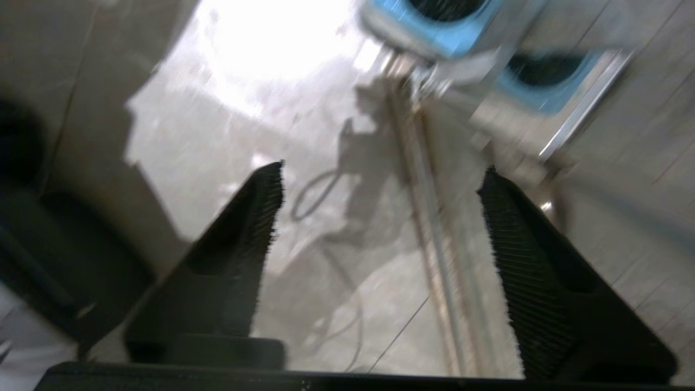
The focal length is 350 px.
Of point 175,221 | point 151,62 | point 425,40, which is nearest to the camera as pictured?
point 425,40

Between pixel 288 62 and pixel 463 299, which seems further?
pixel 463 299

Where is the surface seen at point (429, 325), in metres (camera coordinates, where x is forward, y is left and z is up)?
(0.606, -0.138, -0.228)

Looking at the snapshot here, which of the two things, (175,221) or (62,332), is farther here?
(175,221)

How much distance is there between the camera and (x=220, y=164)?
0.487 m

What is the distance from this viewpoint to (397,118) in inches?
18.43

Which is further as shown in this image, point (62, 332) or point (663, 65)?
point (663, 65)

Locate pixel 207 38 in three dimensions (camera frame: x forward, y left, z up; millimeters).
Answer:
(430, 176, 193)

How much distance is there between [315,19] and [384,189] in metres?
0.243

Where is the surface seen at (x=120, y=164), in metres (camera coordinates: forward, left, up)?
(0.477, 0.315, 0.042)

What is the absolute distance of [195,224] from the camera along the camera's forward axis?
0.516 metres

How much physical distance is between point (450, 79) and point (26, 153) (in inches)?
19.58

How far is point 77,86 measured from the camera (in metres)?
0.439

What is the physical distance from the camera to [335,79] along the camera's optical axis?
1.500 feet

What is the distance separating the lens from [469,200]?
0.488 meters

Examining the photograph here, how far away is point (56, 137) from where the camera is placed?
458 mm

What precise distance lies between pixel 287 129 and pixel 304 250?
187mm

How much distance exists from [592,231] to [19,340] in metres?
0.706

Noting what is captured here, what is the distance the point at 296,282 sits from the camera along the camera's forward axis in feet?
1.849

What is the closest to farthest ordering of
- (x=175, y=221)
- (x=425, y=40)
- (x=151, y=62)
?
(x=425, y=40) → (x=151, y=62) → (x=175, y=221)

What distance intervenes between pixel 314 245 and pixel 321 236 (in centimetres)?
2.0

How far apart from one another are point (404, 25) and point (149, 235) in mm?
458

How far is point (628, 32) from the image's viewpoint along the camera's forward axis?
0.437 m
